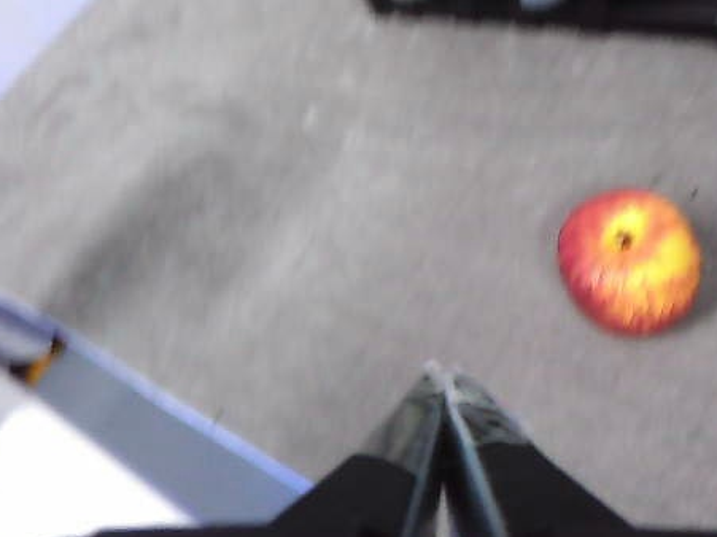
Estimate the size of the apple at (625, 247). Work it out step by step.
Actual size ≈ 7.4 cm
Endpoints: (603, 194), (659, 329)
Size in pixels = √((659 − 603)² + (329 − 194)²) = 146 px
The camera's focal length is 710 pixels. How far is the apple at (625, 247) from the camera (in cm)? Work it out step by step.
Distance from the camera = focal length × actual size ÷ size in pixels = 710 × 7.4 ÷ 146 = 36.0 cm
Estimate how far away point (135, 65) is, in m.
0.744
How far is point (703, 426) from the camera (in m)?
0.356
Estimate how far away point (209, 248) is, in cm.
55.4
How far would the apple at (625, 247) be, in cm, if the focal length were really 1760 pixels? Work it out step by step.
Distance from the camera = focal length × actual size ÷ size in pixels = 1760 × 7.4 ÷ 146 = 89.2 cm
